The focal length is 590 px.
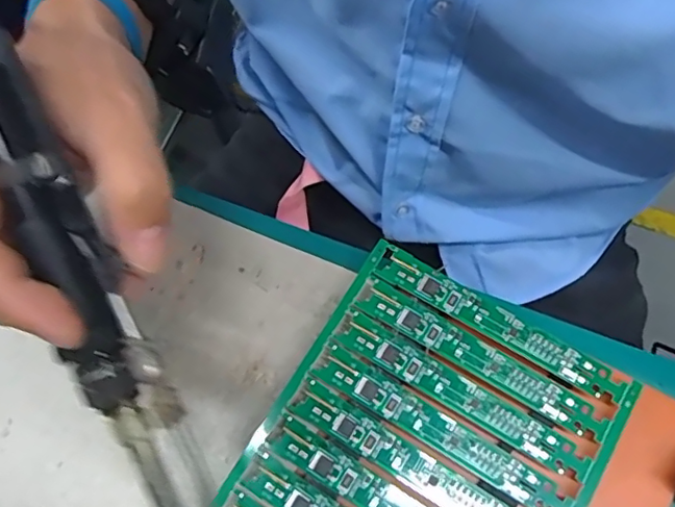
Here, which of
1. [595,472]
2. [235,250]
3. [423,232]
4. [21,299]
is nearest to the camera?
[21,299]

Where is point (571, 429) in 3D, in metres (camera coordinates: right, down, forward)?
(0.093, 0.070, 0.233)

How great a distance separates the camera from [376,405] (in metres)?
0.24

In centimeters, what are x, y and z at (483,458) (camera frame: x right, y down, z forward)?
(5.7, 8.0, 23.0)

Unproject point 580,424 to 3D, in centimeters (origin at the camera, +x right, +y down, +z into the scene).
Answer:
(9.7, 6.8, 23.2)

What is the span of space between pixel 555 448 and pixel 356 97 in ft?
0.79

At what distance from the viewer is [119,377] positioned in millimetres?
193

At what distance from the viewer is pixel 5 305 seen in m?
0.18

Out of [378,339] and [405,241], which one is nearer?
[378,339]

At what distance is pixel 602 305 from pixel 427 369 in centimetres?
28.4

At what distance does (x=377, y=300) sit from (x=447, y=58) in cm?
14.8

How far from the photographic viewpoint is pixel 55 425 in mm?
259

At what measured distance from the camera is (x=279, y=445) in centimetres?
23.4

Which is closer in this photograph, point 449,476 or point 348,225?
point 449,476

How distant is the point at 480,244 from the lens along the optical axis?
455 millimetres

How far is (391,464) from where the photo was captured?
23.1 cm

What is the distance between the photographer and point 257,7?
1.158ft

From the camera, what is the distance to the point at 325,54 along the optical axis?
0.36 meters

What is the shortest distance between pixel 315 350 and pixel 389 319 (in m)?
0.03

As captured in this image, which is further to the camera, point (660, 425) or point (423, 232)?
point (423, 232)

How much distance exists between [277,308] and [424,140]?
16.2 centimetres

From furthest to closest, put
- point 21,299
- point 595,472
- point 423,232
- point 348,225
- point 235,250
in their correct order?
point 348,225 → point 423,232 → point 235,250 → point 595,472 → point 21,299

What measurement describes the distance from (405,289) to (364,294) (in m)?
0.02
